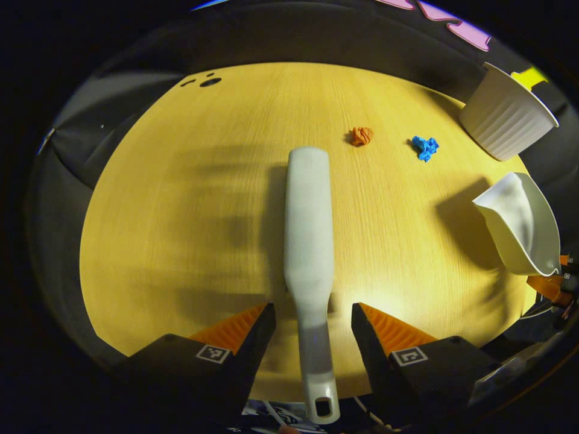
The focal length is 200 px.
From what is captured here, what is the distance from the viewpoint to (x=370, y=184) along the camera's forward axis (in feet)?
0.692

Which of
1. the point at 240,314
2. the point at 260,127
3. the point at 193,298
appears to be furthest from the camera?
the point at 260,127

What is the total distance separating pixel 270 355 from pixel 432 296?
0.192 metres

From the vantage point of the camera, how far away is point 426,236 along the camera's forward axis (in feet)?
0.607

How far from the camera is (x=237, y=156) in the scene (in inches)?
9.01

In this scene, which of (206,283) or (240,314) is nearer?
(240,314)

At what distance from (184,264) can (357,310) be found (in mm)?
176

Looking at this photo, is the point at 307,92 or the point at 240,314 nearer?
the point at 240,314

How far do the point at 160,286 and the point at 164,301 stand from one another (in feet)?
0.069

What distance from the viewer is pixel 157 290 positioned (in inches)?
6.73

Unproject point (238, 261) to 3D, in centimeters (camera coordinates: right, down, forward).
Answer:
(-5.1, 5.0, 18.2)

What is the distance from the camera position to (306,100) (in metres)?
0.280

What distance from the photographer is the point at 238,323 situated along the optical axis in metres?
0.108

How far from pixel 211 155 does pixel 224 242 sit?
135 millimetres

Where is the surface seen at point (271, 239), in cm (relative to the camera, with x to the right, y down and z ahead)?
(-1.9, 2.5, 19.0)

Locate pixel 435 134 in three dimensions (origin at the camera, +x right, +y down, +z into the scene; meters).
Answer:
(0.268, -0.182, 0.253)

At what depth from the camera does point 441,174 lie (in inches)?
8.55

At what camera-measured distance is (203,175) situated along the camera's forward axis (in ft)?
0.724

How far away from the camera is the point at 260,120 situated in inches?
10.09

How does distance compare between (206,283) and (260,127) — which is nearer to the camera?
(206,283)

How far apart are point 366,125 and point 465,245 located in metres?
0.250

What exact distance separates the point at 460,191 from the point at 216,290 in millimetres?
359

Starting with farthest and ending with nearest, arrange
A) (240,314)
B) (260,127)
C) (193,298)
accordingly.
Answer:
1. (260,127)
2. (193,298)
3. (240,314)
